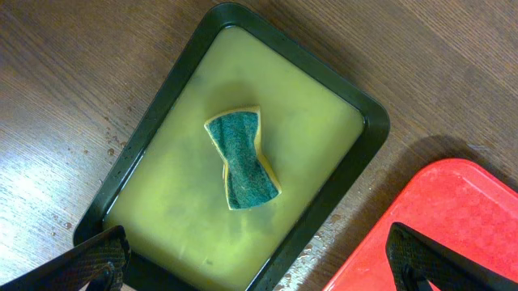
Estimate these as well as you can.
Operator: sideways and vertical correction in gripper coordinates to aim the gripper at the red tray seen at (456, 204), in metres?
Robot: 0.213 m to the right; 0.110 m down
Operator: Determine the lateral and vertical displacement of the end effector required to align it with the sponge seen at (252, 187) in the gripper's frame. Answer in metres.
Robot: 0.006 m to the left; 0.070 m down
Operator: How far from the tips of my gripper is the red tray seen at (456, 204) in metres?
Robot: About 0.286 m
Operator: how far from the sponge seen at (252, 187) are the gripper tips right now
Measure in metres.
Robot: About 0.151 m
